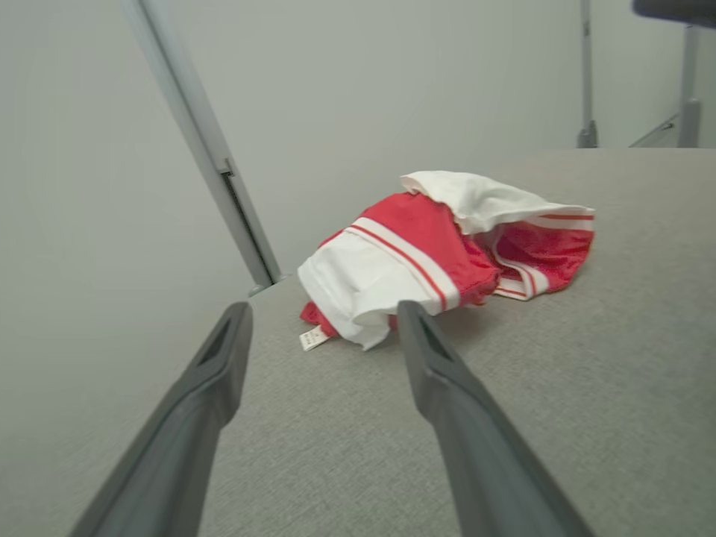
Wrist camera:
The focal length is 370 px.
What depth does the camera see the spot at column 425, row 60 at, in cm? Round it.
77
Let me know the depth of the garment at column 424, row 247. In cm, please. Round it.
28
The spot at column 425, row 60 to the garment at column 424, row 247, how far, in cm? Round it.
66
Is the distance from the camera to the spot at column 155, row 302 smaller than the distance from the camera to the spot at column 673, row 258? Answer yes or no.
No.
I'm trying to tell which is farther from the camera, the spot at column 77, row 80 or the spot at column 711, row 338.
spot at column 77, row 80
distance from camera to the spot at column 231, row 133, in cm? Round it.
65
How far off is the spot at column 284, row 122 from whoever took this picture, in cm? Round it.
69
What's the spatial distance between the spot at column 711, row 338 and the spot at column 231, row 133, in cm? Round it.
68
